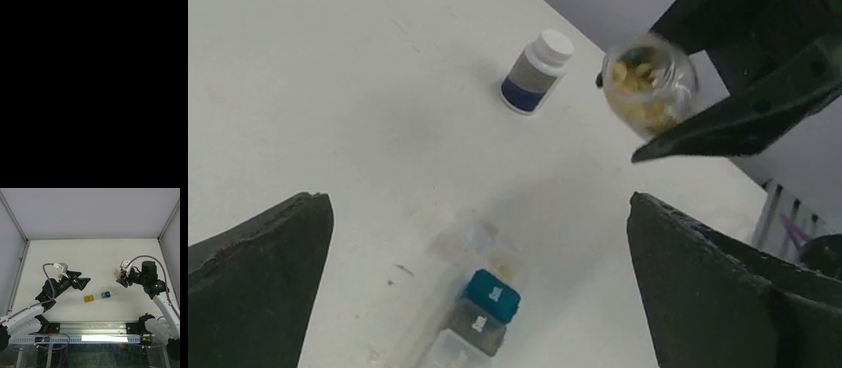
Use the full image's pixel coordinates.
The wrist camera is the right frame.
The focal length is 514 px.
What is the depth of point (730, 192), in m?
0.643
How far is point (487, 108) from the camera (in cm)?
54.2
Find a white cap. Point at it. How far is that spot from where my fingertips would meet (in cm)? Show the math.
Where the fingertips would meet: pixel (475, 204), depth ≈ 14.9 cm
White cap: pixel (552, 45), depth ≈ 51.4 cm
Forward = object depth − fingertip depth = 51.4 − 14.9 = 36.5 cm
Right of the fingertips ≈ 7.7 cm
Down from the fingertips ≈ -11.6 cm
Straight-line distance = √(forward² + right² + down²) = √(36.5² + 7.7² + (-11.6)²) = 39.1 cm
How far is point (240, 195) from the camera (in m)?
0.363
